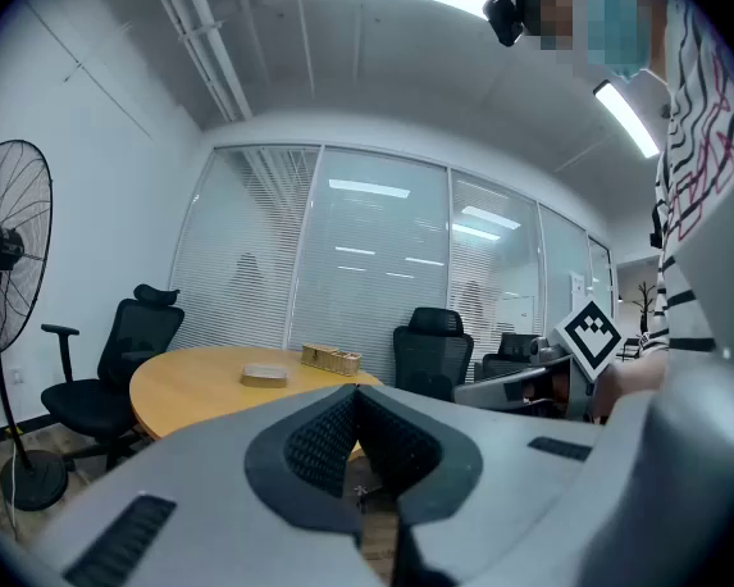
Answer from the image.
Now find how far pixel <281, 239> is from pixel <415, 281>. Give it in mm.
1058 mm.

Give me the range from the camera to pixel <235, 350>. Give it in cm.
96.9 cm.

